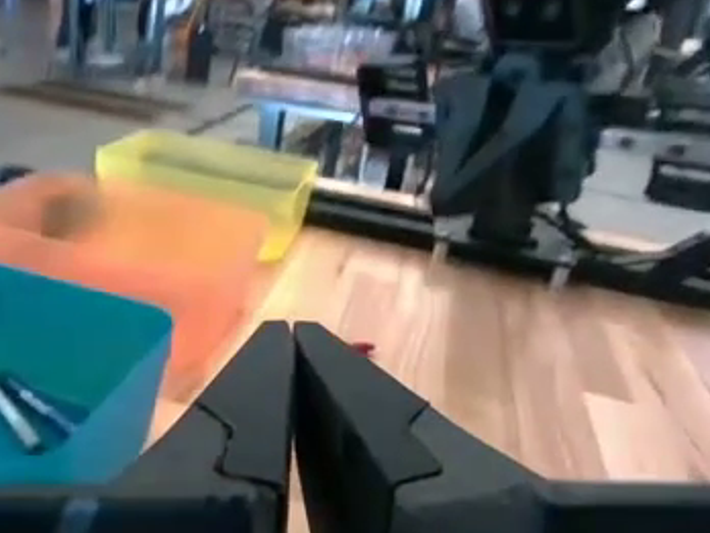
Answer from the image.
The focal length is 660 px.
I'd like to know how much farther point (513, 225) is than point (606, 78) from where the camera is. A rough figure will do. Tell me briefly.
That's about 28 cm.

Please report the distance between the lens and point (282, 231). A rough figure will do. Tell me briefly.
I'd estimate 56 cm.

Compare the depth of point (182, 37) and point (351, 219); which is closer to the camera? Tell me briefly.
Point (351, 219).

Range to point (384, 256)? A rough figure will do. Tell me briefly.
Depth: 63 cm.

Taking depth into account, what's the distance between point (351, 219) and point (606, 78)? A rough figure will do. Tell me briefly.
Close to 33 cm.

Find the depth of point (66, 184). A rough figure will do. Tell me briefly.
I'd estimate 49 cm.

